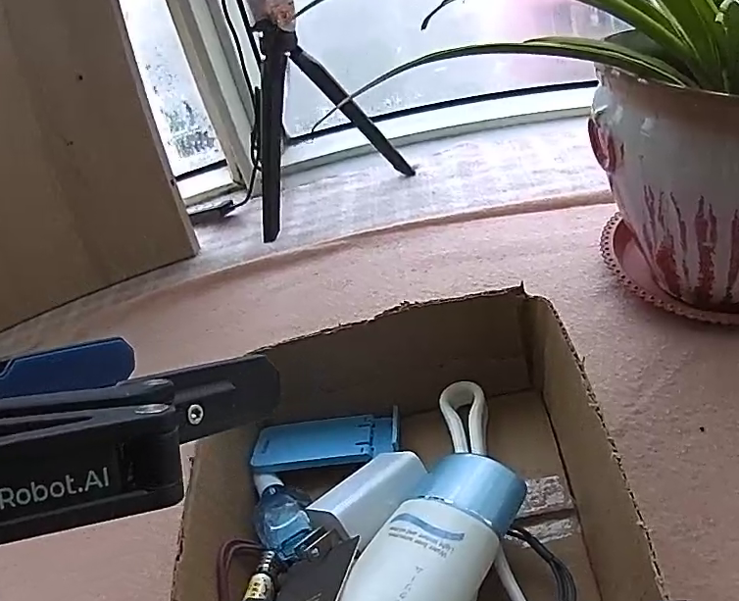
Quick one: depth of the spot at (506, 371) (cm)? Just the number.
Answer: 30.5
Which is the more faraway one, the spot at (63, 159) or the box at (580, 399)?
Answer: spot at (63, 159)
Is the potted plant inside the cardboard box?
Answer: No, the potted plant is outside the box, standing on a saucer near the window.
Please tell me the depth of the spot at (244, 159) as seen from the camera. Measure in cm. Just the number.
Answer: 62.1
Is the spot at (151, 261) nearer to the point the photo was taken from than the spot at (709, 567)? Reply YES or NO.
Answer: NO
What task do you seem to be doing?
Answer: Picking items from or placing them into a box
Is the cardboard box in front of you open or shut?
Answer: The cardboard box is open at the top.
